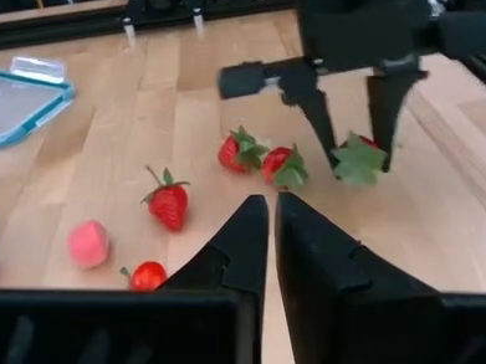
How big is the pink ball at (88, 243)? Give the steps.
Actual size ≈ 3.2 cm
Opposite edges: (79, 225), (99, 265)
Apparent size = sqrt((99 - 79)^2 + (265 - 225)^2) = 45 px
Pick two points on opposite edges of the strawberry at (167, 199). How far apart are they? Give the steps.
Actual size ≈ 3.2 cm
Opposite edges: (146, 197), (187, 201)
Apparent size = sqrt((187 - 146)^2 + (201 - 197)^2) = 41 px
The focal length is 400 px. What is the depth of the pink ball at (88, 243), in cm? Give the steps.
Distance from the camera = focal length * actual size / apparent size = 400 * 3.2 / 45 = 28.4 cm
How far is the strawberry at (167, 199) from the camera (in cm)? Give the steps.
Distance from the camera = focal length * actual size / apparent size = 400 * 3.2 / 41 = 31.2 cm
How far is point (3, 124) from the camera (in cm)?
44.7
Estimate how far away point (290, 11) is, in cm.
62.8
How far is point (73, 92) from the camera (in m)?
0.486
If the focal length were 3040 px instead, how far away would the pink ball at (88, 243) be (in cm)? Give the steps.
Distance from the camera = focal length * actual size / apparent size = 3040 * 3.2 / 45 = 216.2 cm
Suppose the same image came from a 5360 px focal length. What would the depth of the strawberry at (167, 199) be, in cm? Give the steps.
Distance from the camera = focal length * actual size / apparent size = 5360 * 3.2 / 41 = 418.3 cm
